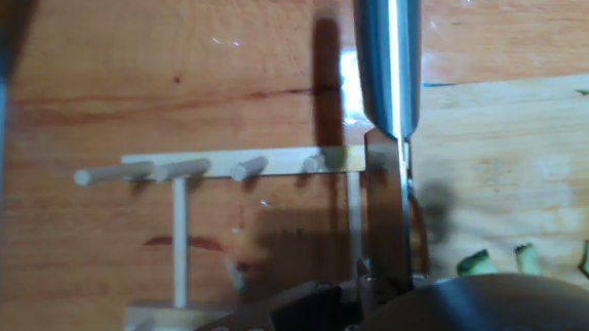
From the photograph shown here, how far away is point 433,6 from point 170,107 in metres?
0.214

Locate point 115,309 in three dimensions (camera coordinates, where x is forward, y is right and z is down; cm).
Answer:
(37.0, -14.2, 11.4)

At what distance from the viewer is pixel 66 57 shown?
0.371 m

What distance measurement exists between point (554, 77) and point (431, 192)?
116 millimetres

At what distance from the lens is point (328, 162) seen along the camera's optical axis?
0.344 meters

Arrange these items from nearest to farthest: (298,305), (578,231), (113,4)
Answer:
(298,305) → (578,231) → (113,4)

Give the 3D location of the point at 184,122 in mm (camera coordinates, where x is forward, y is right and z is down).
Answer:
(364, -86, -34)

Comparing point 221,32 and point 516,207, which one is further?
point 221,32

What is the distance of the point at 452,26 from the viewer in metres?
0.344

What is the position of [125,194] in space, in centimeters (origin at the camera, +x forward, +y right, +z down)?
(36.9, -13.3, 2.3)

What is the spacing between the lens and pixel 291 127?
0.357 meters

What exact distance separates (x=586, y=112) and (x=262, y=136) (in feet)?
0.760

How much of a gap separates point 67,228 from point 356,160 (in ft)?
0.770

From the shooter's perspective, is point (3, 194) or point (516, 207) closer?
point (516, 207)

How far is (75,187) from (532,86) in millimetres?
351

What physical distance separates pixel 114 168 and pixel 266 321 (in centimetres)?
18.9

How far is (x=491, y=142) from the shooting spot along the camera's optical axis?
328 mm

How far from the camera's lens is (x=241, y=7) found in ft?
1.175

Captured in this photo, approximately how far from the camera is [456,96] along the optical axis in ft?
1.079

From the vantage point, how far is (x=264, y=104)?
358 mm

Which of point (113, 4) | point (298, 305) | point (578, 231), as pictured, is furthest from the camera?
point (113, 4)

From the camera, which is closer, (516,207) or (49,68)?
(516,207)

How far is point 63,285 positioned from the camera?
1.224ft
